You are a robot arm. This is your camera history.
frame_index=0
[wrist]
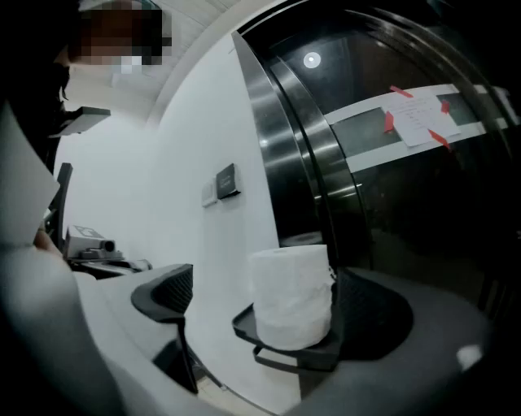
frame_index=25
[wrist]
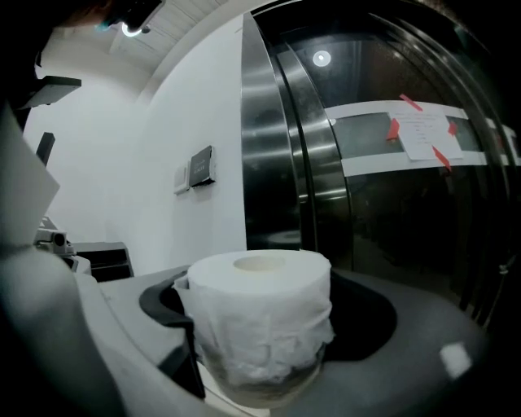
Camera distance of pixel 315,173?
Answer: About 12.8 inches
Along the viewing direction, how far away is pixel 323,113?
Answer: About 12.6 inches
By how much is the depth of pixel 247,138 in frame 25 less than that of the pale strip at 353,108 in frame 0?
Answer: 5.3 inches
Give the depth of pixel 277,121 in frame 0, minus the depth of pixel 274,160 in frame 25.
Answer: 2.7 inches
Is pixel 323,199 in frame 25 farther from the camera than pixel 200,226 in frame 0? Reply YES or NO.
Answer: NO
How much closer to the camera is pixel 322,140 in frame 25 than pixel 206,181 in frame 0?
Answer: 4.3 inches
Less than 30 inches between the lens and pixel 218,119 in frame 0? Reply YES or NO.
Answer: YES
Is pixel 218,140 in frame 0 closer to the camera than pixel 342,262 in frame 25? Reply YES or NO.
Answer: NO
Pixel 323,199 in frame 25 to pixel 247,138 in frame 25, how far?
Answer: About 9.9 inches
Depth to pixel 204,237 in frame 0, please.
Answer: About 16.3 inches
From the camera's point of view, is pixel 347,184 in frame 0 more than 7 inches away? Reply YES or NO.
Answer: YES
